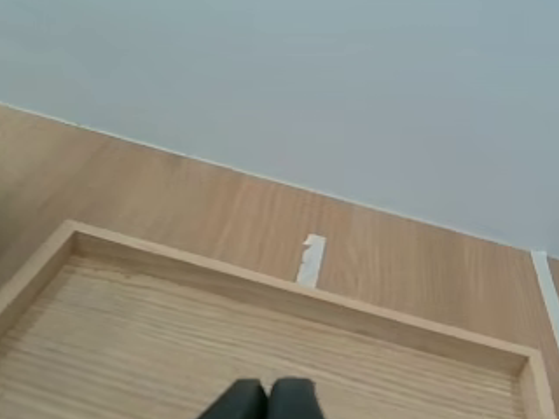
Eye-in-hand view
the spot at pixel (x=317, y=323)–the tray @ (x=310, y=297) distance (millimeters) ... 15
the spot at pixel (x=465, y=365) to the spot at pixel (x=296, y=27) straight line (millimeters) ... 240
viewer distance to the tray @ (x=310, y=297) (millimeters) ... 351
